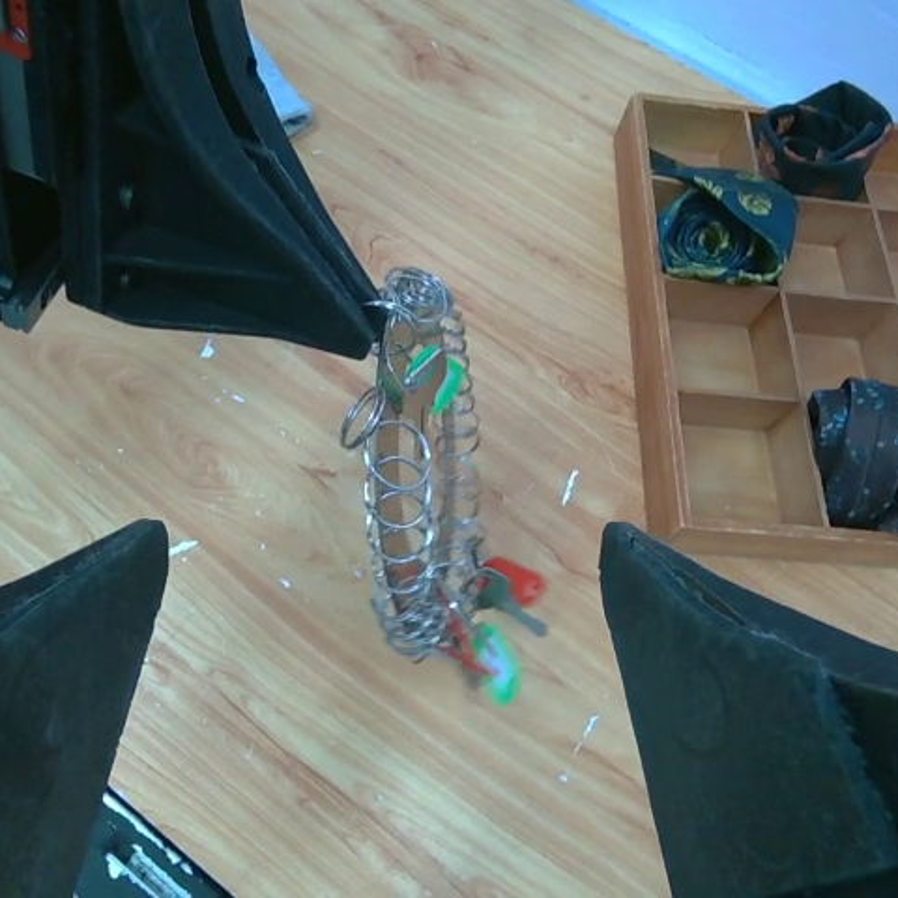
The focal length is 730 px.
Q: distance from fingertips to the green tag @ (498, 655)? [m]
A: 0.29 meters
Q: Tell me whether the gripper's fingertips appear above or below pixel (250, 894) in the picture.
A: above
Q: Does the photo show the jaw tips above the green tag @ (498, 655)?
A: yes
